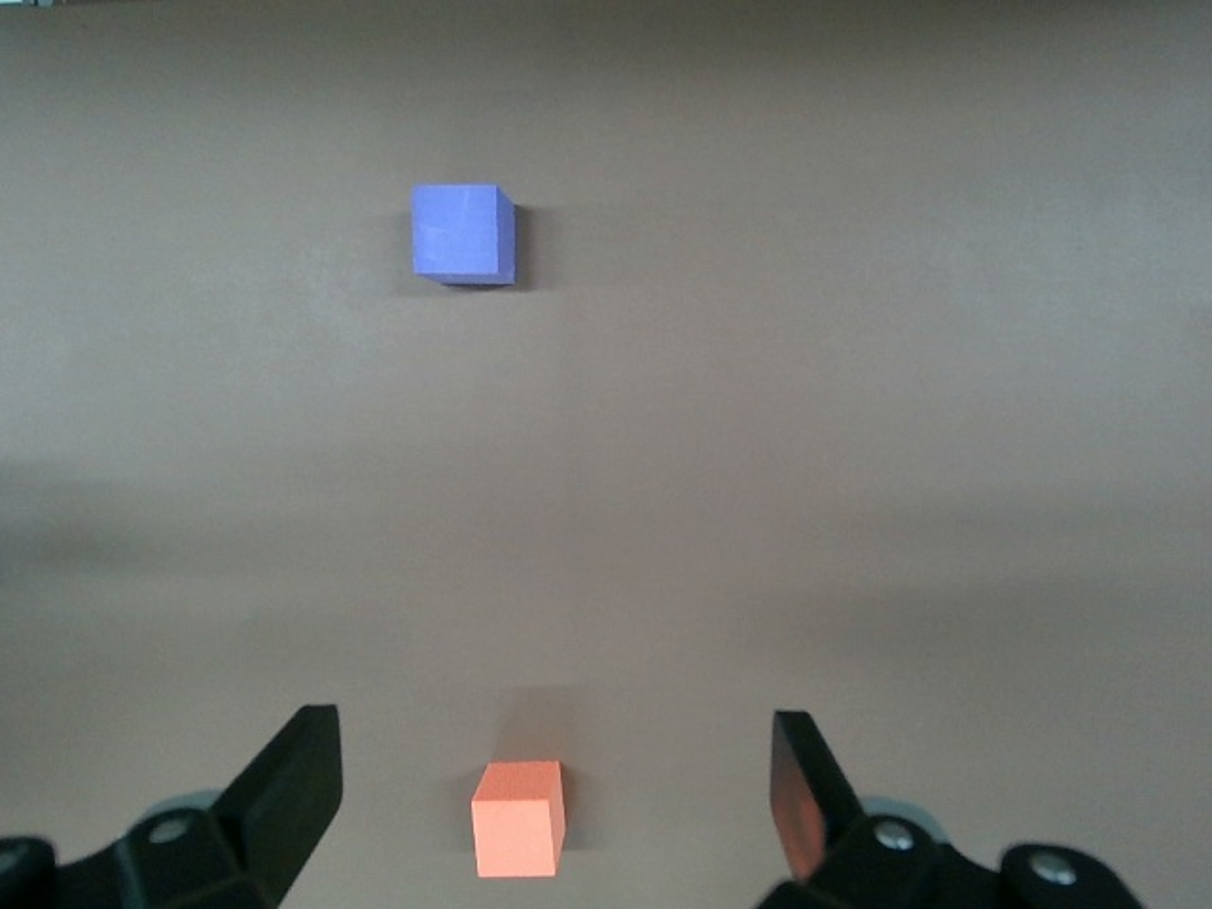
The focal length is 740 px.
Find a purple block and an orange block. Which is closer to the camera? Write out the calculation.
Purple block: at (463, 231), depth ≈ 49.8 cm
Orange block: at (517, 819), depth ≈ 55.2 cm
Depths: 49.8 < 55.2
Closer: purple block
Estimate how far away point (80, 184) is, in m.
0.567
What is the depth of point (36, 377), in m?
0.589
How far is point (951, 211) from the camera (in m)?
0.533
